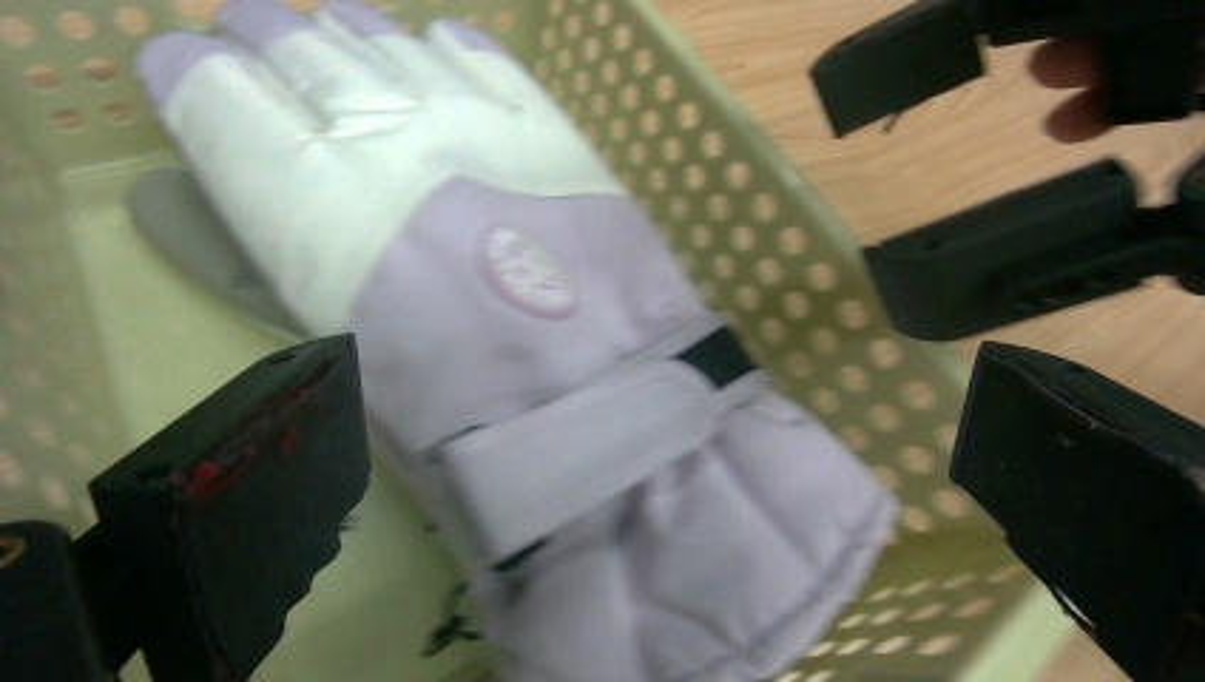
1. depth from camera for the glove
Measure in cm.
Seen from the camera, the glove lies at a depth of 14.7 centimetres.
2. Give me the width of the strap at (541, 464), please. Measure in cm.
Measured across, the strap at (541, 464) comes to 2.5 centimetres.
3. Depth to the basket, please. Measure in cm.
From the look of it, the basket is 19.6 centimetres from the camera.
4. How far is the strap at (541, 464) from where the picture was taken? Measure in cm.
Seen from the camera, the strap at (541, 464) lies at a depth of 13.5 centimetres.
